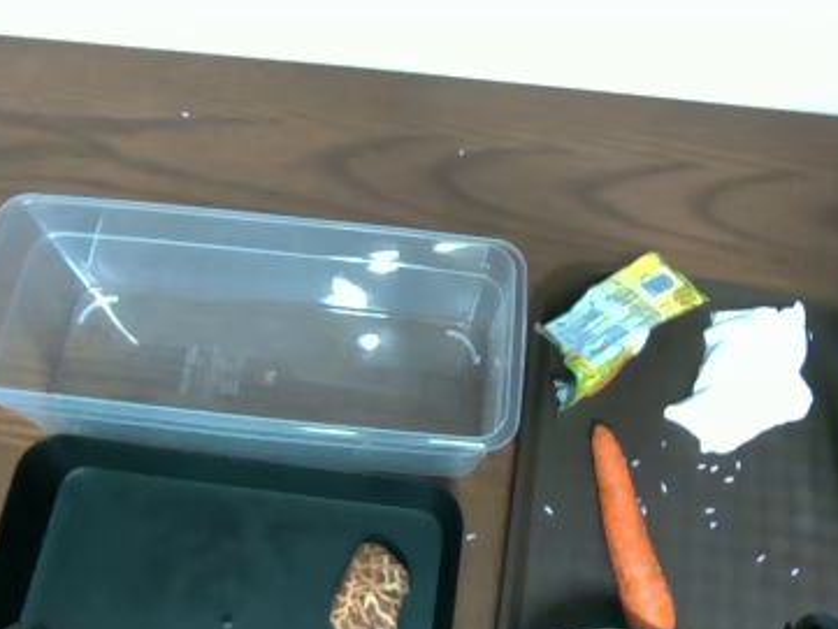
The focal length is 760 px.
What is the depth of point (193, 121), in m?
0.60
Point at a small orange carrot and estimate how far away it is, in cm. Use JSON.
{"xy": [646, 599], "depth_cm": 44.3}
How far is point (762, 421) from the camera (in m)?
0.50
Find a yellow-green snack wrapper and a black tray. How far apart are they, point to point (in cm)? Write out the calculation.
Yellow-green snack wrapper: pixel (646, 295), depth ≈ 50.6 cm
Black tray: pixel (172, 553), depth ≈ 46.9 cm
Gap in the image plane ≈ 34.7 cm
Depth gap = 50.6 - 46.9 = 3.7 cm
Straight-line distance = √(gap in the image plane² + depth gap²) = √(34.7² + 3.7²) = 34.9 cm
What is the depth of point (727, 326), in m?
0.53
